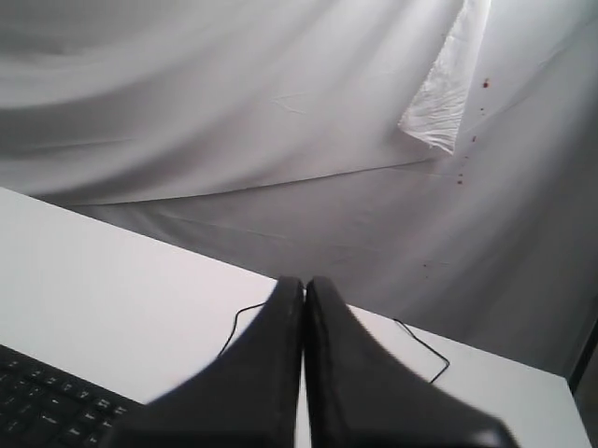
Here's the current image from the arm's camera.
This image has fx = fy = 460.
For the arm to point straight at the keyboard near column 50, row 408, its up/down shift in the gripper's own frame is 255 millimeters down.
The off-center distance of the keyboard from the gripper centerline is 229 millimeters to the left.
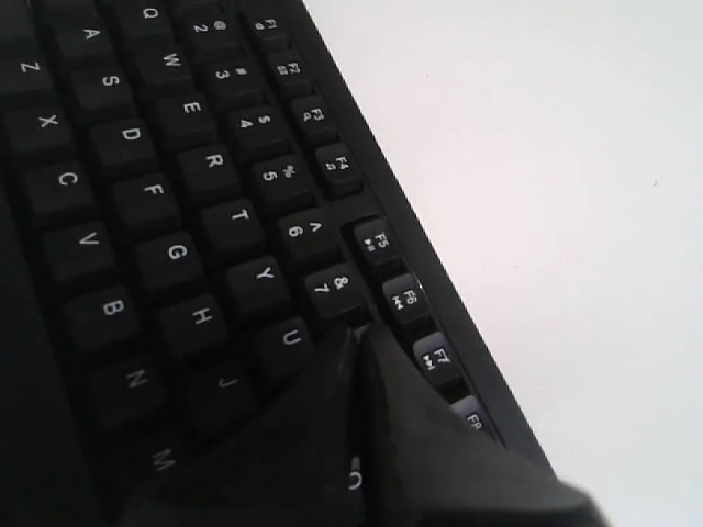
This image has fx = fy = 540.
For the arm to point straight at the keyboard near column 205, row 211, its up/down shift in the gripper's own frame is 28 millimeters up.
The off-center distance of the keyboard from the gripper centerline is 42 millimeters to the left.
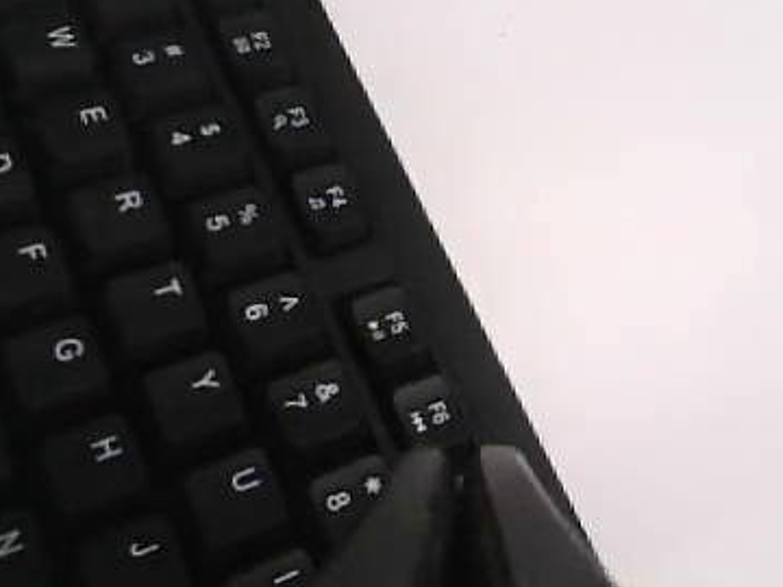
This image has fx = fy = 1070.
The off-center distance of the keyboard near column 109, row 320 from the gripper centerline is 60 millimeters to the left.
